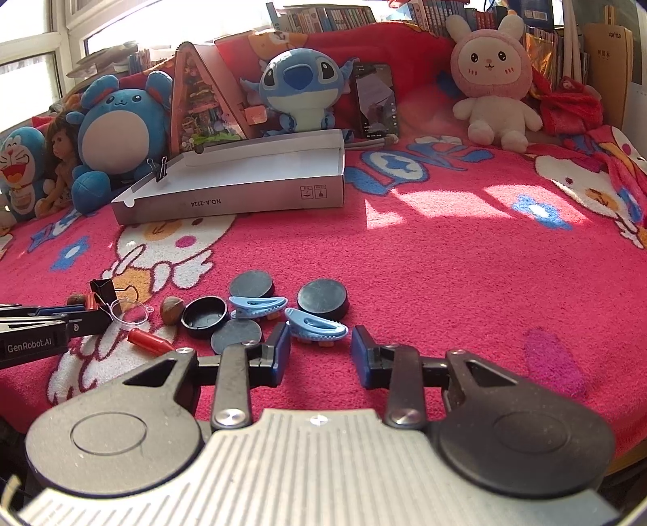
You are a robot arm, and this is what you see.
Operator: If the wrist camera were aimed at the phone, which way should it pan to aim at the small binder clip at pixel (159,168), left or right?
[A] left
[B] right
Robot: A
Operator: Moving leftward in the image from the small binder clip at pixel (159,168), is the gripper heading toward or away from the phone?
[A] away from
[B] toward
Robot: A
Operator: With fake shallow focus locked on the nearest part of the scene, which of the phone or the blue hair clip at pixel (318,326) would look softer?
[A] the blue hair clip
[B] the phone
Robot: B
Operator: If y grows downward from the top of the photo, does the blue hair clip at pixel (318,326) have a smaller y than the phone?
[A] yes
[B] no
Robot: B
